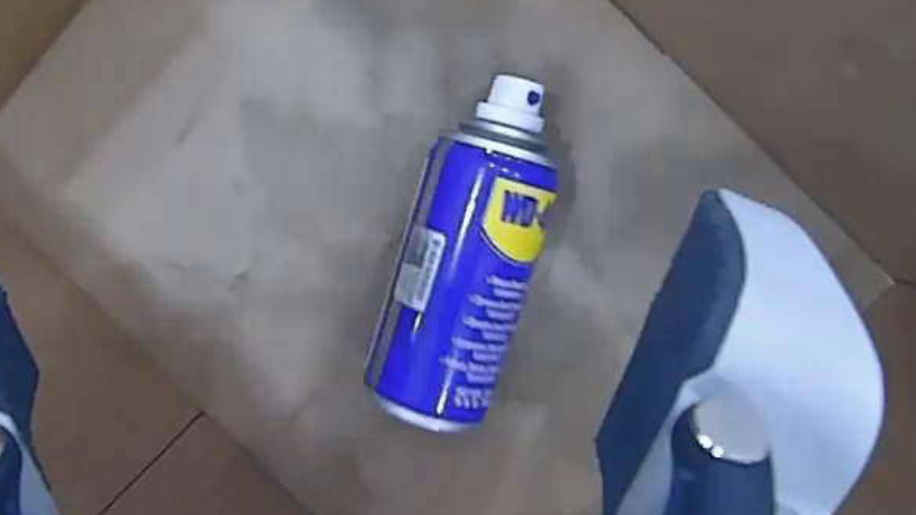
**Question:** The length of the blue spray can is what?
Options: 11.6 cm | 17.8 cm
**Answer:** 11.6 cm

**Question:** 9 cm: is the blue spray can wider than that?
Options: Yes | No
**Answer:** No

**Question:** Find the distance between the blue spray can and the camera.
Options: 13.1 cm | 4.0 cm | 23.5 cm | 7.2 cm
**Answer:** 23.5 cm

